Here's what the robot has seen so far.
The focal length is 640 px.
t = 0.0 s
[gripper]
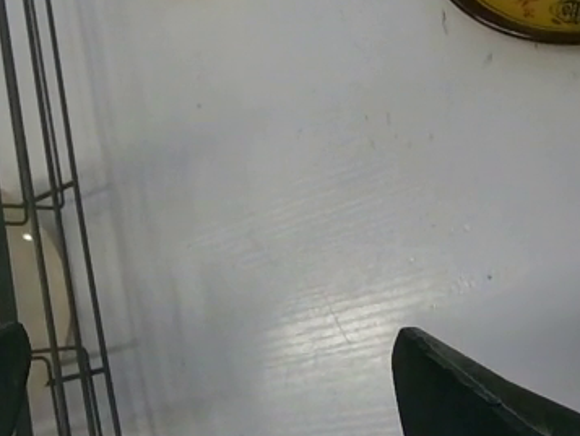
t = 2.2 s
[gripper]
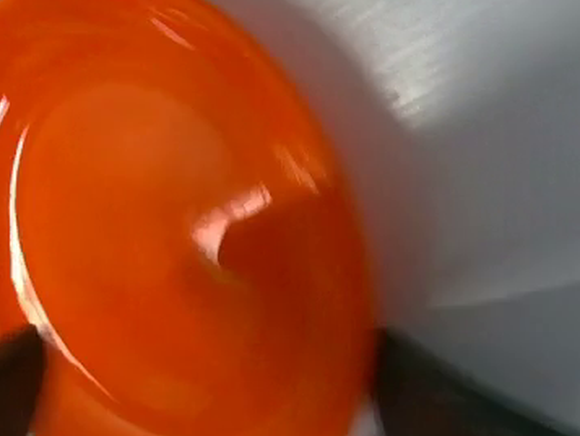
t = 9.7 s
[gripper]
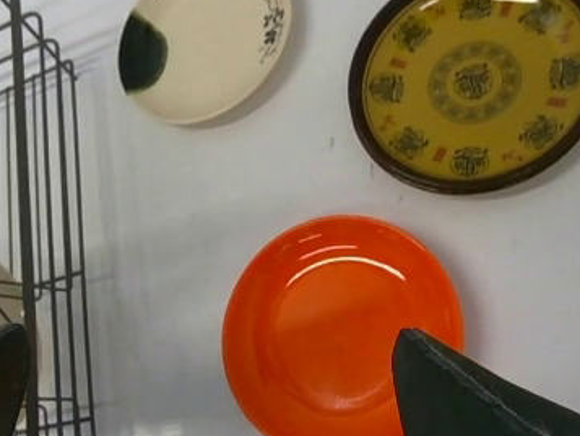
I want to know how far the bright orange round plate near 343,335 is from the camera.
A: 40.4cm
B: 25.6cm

A

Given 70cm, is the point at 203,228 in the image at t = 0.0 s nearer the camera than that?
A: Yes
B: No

A

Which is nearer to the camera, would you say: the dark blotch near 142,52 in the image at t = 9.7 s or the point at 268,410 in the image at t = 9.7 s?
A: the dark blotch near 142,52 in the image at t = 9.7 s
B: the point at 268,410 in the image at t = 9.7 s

B

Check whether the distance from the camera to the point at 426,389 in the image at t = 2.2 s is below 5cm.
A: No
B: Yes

A

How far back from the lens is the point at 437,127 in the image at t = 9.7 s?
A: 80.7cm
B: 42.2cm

B

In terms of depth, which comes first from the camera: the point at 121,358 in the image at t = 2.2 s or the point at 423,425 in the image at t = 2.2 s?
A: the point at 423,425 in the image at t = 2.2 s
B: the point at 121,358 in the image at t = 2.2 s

A

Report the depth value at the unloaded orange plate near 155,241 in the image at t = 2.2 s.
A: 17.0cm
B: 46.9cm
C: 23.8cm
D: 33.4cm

A

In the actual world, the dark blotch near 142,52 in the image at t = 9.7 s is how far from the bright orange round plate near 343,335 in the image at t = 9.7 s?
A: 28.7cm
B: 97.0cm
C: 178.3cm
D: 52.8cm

A

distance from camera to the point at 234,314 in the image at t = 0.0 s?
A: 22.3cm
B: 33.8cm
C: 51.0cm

B

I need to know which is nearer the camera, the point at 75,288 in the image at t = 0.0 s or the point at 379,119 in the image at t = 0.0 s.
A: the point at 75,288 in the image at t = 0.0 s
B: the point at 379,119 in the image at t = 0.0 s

B

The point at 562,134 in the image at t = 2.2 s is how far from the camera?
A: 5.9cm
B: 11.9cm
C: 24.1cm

B

